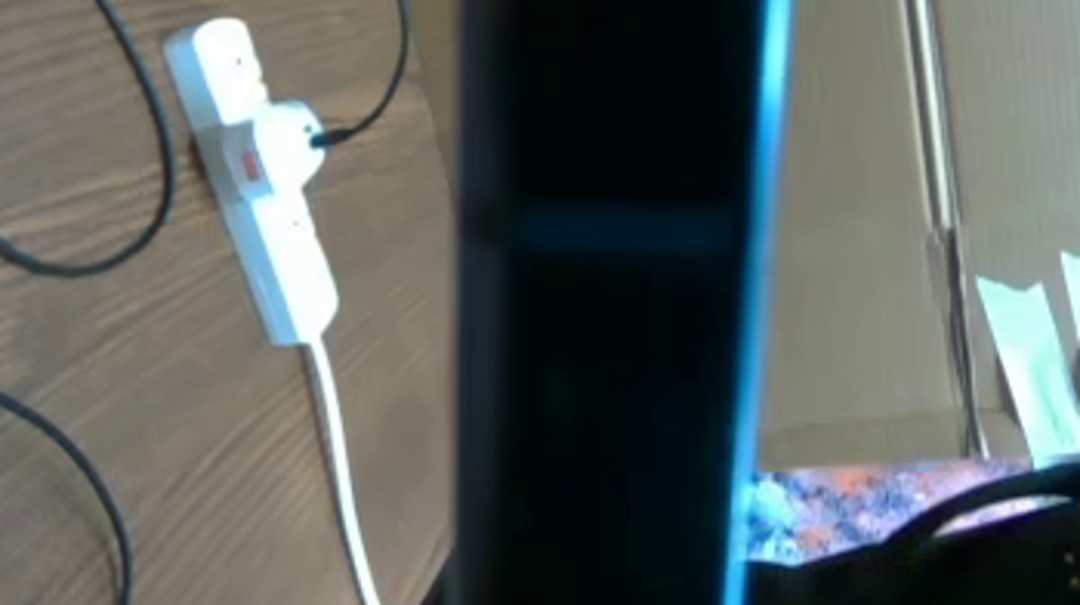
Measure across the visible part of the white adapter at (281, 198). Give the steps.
Real span ≈ 20.4 cm
Edge pixels: (215, 19), (327, 323)
Span in the image = √((327 − 215)² + (323 − 19)²) = 324 px
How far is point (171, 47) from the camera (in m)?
0.58
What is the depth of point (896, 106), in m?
0.84
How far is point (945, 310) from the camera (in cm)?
88.3
